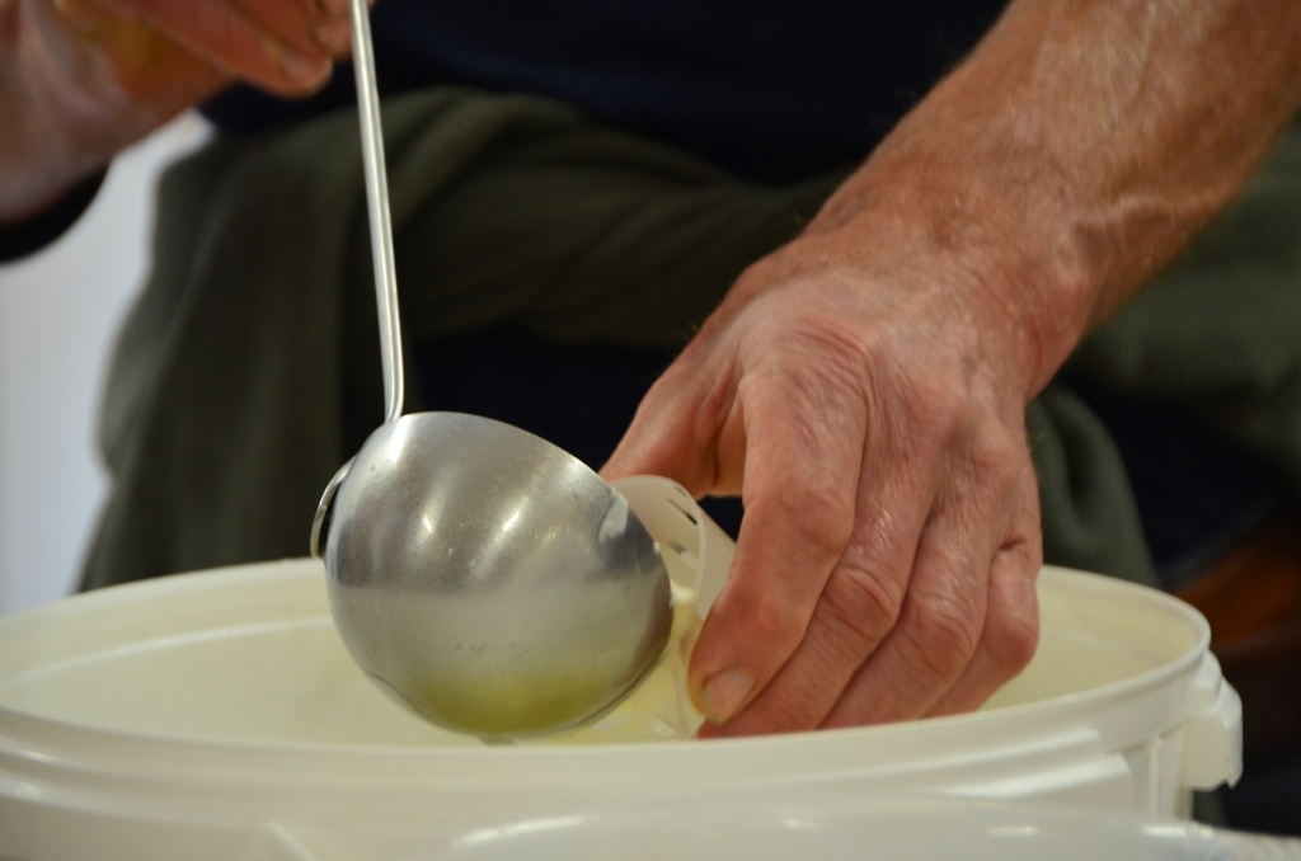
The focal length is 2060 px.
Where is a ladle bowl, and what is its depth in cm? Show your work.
Location: (489, 577)
Endpoints: (336, 478), (643, 676)
Size in the image = sqrt((643 - 336)**2 + (676 - 478)**2) = 365 px
Real size ~ 9.0 cm
Distance from the camera = focal length * real size / size in the image = 2060 * 9.0 / 365 = 50.8 cm
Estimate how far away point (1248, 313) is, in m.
0.725
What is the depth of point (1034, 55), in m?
0.637
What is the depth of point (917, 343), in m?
0.554
